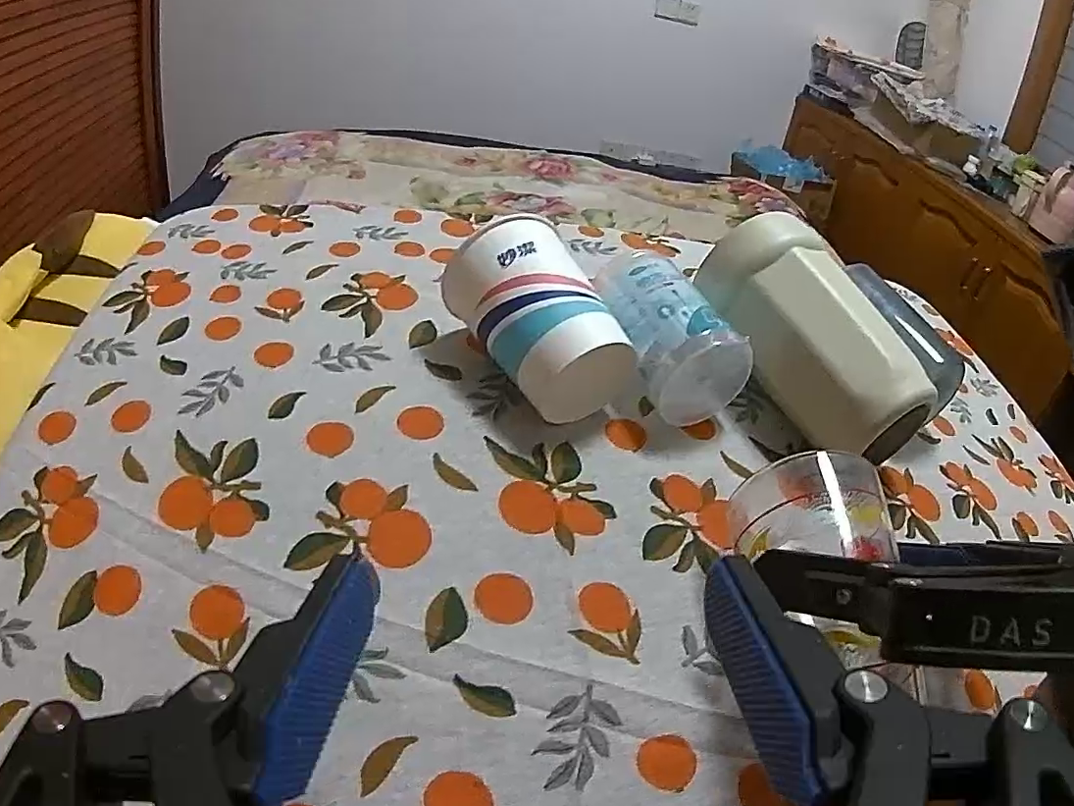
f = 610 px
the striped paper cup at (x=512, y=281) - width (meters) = 0.055
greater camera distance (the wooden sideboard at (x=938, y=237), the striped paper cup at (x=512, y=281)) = wooden sideboard
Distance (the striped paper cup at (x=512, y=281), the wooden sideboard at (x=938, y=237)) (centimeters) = 171.0
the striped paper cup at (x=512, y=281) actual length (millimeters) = 102
